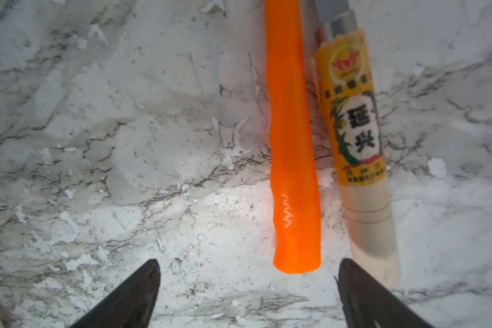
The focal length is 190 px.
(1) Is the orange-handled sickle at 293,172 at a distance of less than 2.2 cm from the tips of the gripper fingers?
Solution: No.
